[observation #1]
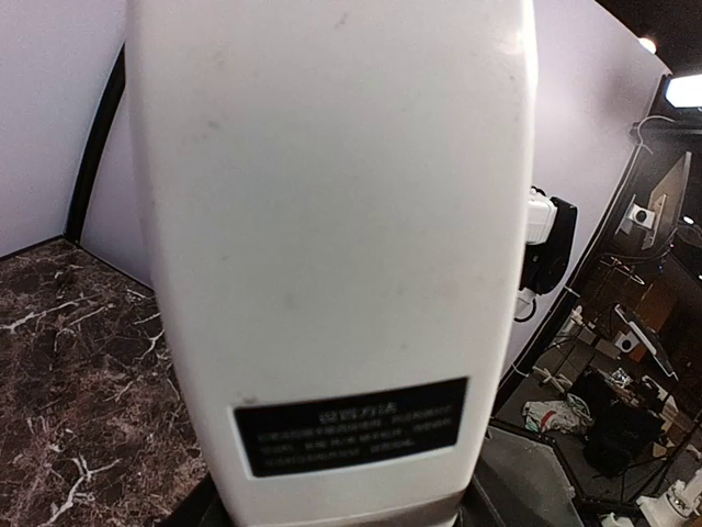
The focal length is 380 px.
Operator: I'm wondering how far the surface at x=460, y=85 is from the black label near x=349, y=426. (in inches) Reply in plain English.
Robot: Going straight from the black label near x=349, y=426 to the surface at x=460, y=85 covers 2.1 in.
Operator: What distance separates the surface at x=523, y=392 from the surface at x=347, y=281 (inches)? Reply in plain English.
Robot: The straight-line distance between the surface at x=523, y=392 and the surface at x=347, y=281 is 143.8 in.
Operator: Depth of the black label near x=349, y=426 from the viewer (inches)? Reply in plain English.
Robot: From the lens, the black label near x=349, y=426 is about 2.2 in away.
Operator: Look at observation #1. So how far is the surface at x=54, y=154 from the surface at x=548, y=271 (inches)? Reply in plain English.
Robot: The 3D distance between the surface at x=54, y=154 and the surface at x=548, y=271 comes to 32.8 in.
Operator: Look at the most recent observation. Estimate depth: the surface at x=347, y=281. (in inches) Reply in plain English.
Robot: From the look of it, the surface at x=347, y=281 is 1.9 in from the camera.
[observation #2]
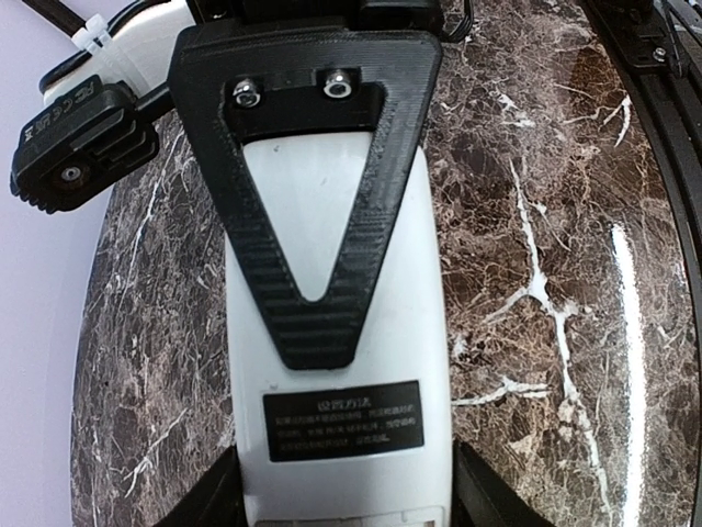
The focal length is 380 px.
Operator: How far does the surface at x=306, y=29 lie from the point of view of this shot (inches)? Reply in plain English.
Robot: The surface at x=306, y=29 sits 2.9 in from the camera.
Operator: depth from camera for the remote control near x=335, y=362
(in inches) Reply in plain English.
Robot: Looking through the camera, the remote control near x=335, y=362 is about 3.1 in away.
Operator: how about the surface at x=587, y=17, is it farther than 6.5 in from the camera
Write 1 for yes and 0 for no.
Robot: 1
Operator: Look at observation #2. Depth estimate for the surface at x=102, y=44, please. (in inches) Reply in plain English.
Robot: The camera sees the surface at x=102, y=44 at a depth of 3.6 in.
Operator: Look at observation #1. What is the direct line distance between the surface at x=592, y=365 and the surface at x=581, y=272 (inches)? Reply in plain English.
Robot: The real-world distance between the surface at x=592, y=365 and the surface at x=581, y=272 is approximately 131.9 in.
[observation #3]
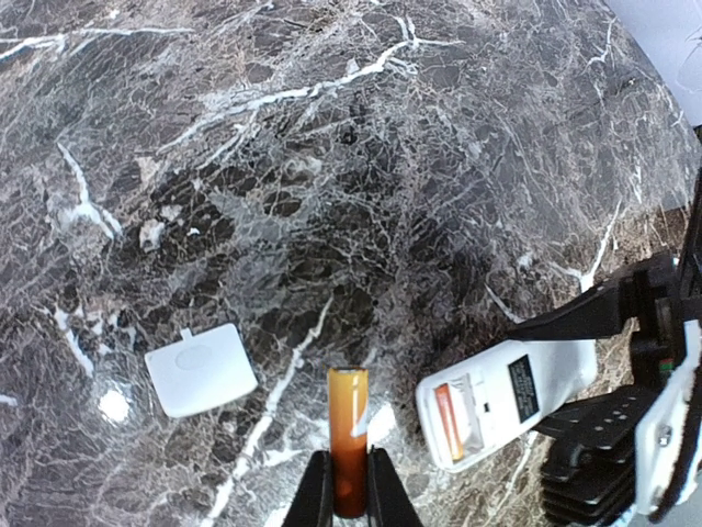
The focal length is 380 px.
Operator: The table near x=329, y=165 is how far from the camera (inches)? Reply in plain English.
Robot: The camera depth at the table near x=329, y=165 is 8.0 in.
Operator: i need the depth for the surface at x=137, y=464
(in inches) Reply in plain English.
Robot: The surface at x=137, y=464 is at a depth of 6.1 in.
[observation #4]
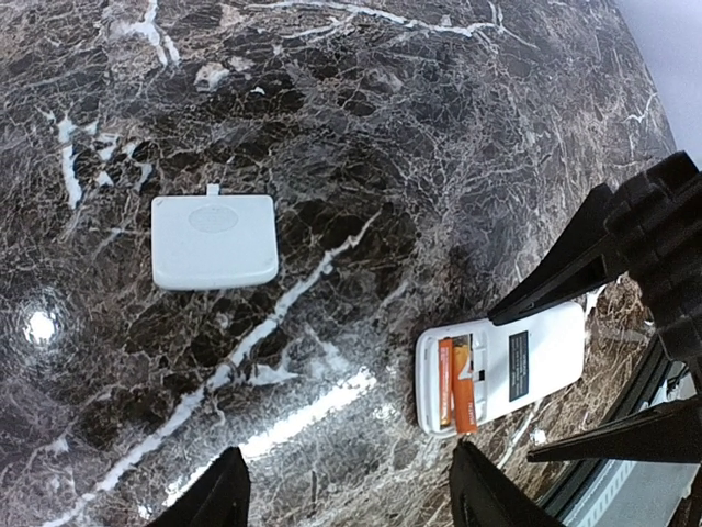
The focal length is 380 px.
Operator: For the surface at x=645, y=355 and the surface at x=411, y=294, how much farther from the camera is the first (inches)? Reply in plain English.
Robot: The distance from the camera to the surface at x=645, y=355 minus the distance to the surface at x=411, y=294 comes out to 4.7 in.
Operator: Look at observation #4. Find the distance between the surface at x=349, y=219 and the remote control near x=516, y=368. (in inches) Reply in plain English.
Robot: The actual distance between the surface at x=349, y=219 and the remote control near x=516, y=368 is close to 4.7 in.
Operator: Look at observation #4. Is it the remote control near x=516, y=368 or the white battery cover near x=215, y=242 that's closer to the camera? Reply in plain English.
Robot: Depth-wise, of the remote control near x=516, y=368 and the white battery cover near x=215, y=242, the nearer is the white battery cover.
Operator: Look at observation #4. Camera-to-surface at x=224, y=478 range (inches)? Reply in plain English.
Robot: The range from the camera to the surface at x=224, y=478 is 2.8 in.
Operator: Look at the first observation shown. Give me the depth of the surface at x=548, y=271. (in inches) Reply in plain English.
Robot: Seen from the camera, the surface at x=548, y=271 lies at a depth of 16.1 in.
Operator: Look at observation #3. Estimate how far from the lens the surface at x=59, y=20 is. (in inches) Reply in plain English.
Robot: The range from the camera to the surface at x=59, y=20 is 6.7 in.
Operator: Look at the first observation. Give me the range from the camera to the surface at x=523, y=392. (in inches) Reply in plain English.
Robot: The range from the camera to the surface at x=523, y=392 is 120.9 in.
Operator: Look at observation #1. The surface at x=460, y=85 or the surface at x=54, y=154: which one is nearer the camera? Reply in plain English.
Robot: Of the surface at x=460, y=85 and the surface at x=54, y=154, the camera is closer to the surface at x=460, y=85.
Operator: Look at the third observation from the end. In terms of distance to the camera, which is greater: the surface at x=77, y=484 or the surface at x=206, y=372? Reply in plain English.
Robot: Of the surface at x=77, y=484 and the surface at x=206, y=372, the camera is farther from the surface at x=77, y=484.
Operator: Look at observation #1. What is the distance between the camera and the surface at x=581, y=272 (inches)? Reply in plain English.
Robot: The distance between the lens and the surface at x=581, y=272 is 26.0 in.
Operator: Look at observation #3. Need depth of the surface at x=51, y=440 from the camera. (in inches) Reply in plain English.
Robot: From where the picture was taken, the surface at x=51, y=440 is about 5.6 in away.
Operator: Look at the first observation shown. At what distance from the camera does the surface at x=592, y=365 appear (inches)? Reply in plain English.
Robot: The surface at x=592, y=365 appears at a camera distance of 123.1 in.
